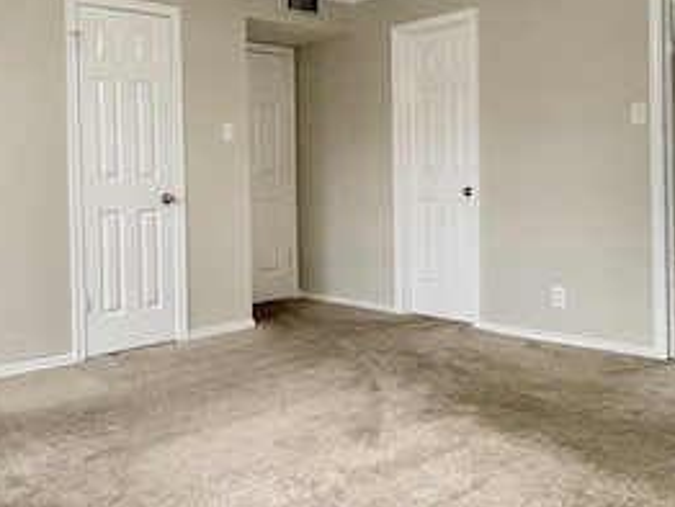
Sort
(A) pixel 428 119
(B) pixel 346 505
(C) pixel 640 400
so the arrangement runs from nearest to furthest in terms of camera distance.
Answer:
(B) pixel 346 505 < (C) pixel 640 400 < (A) pixel 428 119

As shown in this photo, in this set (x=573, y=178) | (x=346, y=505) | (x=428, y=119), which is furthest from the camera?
(x=428, y=119)

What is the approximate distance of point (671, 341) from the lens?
423cm

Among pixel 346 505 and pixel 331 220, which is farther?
pixel 331 220

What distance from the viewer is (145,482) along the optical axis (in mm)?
2712

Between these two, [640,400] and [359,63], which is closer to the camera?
[640,400]

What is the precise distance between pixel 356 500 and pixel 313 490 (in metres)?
0.17

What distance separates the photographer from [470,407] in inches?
137

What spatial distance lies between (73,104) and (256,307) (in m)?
2.45

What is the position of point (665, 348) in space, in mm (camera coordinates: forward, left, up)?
(4230, -1860, -499)

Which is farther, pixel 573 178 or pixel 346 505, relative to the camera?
pixel 573 178

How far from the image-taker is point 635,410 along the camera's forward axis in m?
3.43

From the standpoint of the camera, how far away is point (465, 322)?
5229mm

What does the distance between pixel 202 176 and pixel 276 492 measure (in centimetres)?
271

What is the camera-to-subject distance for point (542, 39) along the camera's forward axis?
14.8 ft

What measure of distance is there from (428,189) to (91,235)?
8.07 ft

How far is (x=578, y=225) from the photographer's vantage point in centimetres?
449

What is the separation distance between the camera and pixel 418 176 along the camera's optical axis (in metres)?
5.41

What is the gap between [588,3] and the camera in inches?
167

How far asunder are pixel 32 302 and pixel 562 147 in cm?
335

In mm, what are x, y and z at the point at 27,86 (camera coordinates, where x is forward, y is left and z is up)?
(3941, 1811, 989)

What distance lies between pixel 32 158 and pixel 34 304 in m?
0.85

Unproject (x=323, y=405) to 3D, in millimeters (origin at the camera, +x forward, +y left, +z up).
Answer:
(3540, 77, -691)
